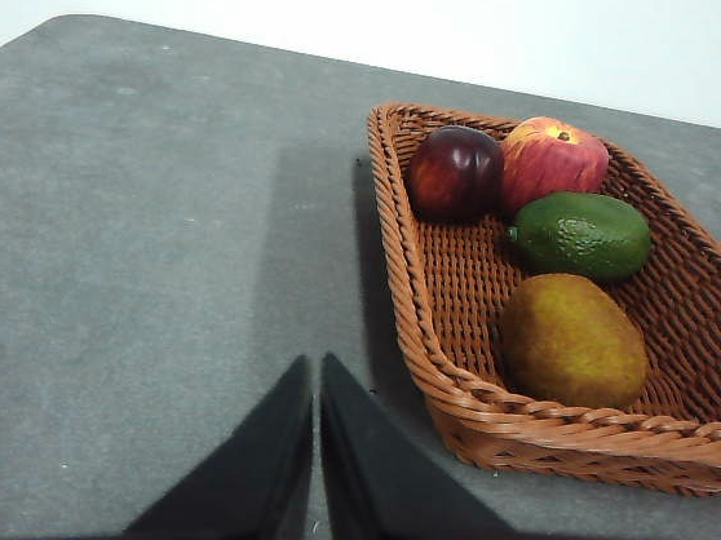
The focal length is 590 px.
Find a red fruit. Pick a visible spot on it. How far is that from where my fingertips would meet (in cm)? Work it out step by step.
Where the fingertips would meet: at (322, 372), depth ≈ 12.3 cm
Red fruit: at (455, 168), depth ≈ 37.2 cm
Ahead = object depth − fingertip depth = 37.2 − 12.3 = 24.9 cm
Right of the fingertips ≈ 8.6 cm
Down from the fingertips ≈ -6.9 cm
Straight-line distance = √(ahead² + right² + down²) = √(24.9² + 8.6² + (-6.9)²) = 27.2 cm
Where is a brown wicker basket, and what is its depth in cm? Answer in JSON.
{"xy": [452, 274], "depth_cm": 35.6}
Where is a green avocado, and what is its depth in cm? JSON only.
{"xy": [589, 235], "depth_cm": 33.8}
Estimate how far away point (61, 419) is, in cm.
23.7
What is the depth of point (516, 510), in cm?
23.8
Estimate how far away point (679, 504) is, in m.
0.26
